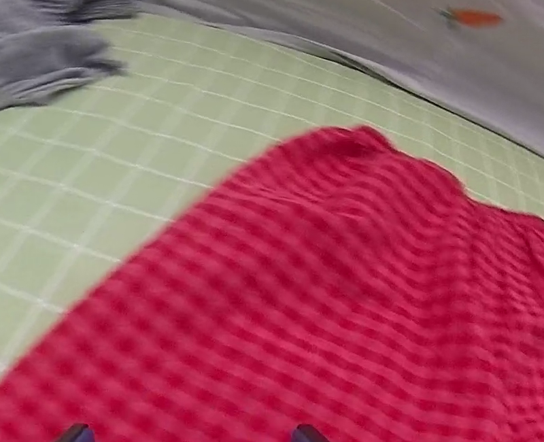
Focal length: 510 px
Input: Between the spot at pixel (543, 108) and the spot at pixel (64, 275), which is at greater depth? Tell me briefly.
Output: The spot at pixel (543, 108), I'd say.
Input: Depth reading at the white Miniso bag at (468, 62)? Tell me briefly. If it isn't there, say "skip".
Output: skip
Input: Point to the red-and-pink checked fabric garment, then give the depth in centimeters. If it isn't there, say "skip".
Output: (364, 336), 29.8 cm
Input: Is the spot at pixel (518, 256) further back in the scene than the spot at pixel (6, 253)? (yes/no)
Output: Yes.
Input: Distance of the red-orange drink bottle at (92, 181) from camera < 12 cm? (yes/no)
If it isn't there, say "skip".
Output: skip
